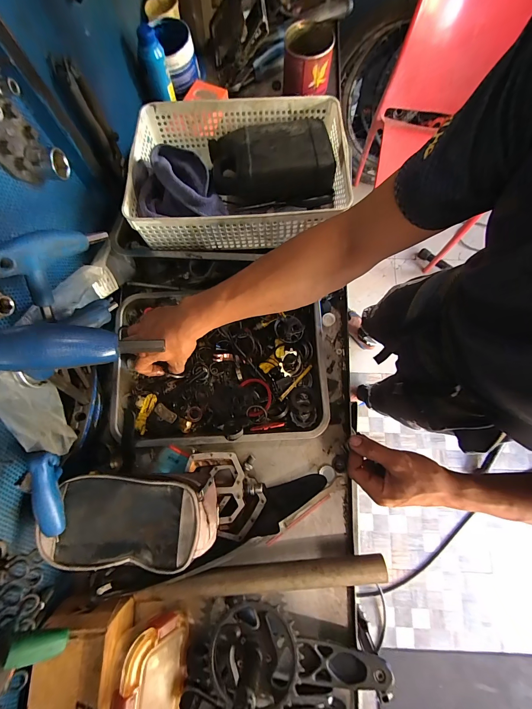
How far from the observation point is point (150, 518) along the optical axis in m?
0.351

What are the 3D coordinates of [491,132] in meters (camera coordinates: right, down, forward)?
(0.163, -0.160, 0.214)

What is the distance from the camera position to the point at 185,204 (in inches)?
17.24

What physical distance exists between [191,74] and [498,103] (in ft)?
2.290

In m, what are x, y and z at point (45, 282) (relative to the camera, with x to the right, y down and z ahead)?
(-0.239, -0.078, 0.322)

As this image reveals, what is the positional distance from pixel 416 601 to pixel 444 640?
16.1 cm

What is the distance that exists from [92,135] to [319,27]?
21.80 inches

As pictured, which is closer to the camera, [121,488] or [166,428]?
[121,488]

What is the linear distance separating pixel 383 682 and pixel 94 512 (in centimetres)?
43.9

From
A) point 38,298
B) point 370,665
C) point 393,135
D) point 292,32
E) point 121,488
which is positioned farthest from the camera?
point 393,135

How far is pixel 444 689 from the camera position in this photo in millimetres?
1078

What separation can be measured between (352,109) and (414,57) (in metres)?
0.447

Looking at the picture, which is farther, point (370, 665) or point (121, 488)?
point (370, 665)

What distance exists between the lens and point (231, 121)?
0.524 m

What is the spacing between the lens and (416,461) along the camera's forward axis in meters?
0.357

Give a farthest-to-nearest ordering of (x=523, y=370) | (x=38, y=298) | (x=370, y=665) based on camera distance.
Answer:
(x=370, y=665) > (x=38, y=298) > (x=523, y=370)

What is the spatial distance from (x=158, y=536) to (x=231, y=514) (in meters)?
0.118

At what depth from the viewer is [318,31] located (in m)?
0.634

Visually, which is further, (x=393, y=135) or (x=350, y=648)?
(x=393, y=135)

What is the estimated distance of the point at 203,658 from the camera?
399mm

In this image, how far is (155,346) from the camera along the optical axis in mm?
237

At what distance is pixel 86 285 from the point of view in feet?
1.354

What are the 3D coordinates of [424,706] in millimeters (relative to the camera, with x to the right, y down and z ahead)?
(572, 1270, 1072)
